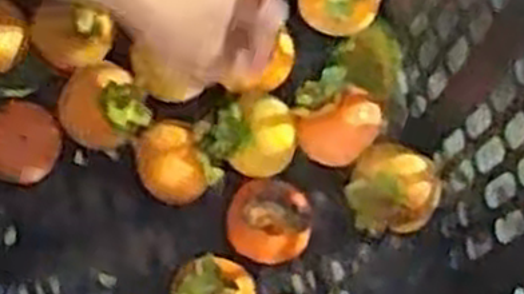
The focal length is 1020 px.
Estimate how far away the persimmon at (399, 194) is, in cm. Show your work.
Edge pixels: (343, 191), (442, 191)
Physical size ≈ 6.5 cm
Size in pixels = 442 - 343 = 99 px
Depth = focal length * physical size / size in pixels = 1020 * 6.5 / 99 = 67.0 cm
